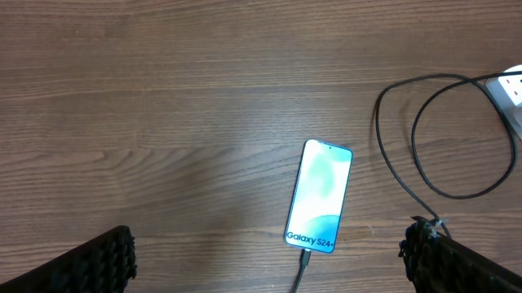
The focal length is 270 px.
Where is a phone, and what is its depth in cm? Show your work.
Position in the image: (321, 185)
Edges: (308, 248), (330, 144)
Size in the image = √((330 − 308)² + (248 − 144)²) = 106 px
Physical size ≈ 15.7 cm
Distance = focal length × physical size ÷ size in the image = 270 × 15.7 ÷ 106 = 40.0 cm
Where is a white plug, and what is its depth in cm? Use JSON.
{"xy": [504, 86], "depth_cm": 42.1}
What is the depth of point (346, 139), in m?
0.414
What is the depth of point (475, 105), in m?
0.442
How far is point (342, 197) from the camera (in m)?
0.395
